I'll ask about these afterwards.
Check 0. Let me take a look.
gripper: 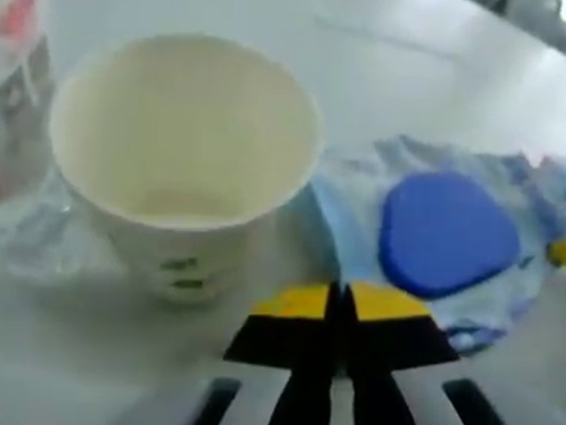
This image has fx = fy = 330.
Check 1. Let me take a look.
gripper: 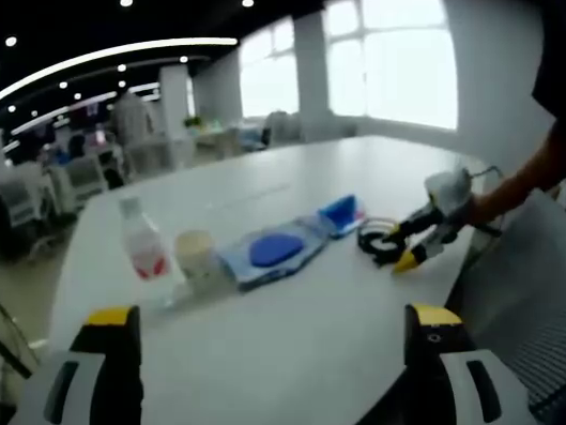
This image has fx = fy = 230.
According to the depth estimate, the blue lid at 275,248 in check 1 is 413 millimetres from the camera.
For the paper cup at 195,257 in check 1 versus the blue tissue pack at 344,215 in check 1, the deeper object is the blue tissue pack.
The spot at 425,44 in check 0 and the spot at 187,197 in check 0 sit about 386 millimetres from each other.
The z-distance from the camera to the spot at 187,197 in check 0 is 139 millimetres.
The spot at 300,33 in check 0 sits 280 millimetres from the camera.
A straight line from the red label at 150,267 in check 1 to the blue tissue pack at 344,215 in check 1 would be 412 millimetres long.
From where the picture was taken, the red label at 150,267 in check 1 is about 258 millimetres away.
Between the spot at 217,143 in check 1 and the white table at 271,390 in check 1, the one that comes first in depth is the white table at 271,390 in check 1.
